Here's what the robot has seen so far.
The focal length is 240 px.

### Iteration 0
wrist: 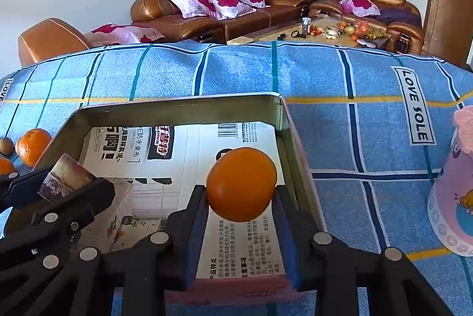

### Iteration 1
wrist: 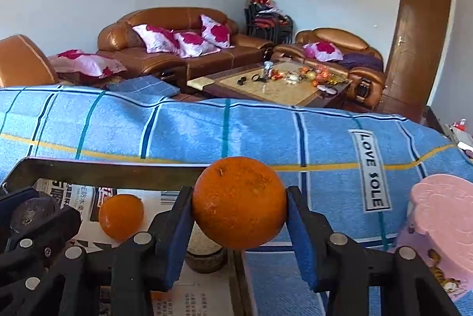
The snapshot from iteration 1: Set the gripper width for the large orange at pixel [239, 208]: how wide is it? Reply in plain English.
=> Measured across, the large orange at pixel [239, 208] comes to 43 millimeters.
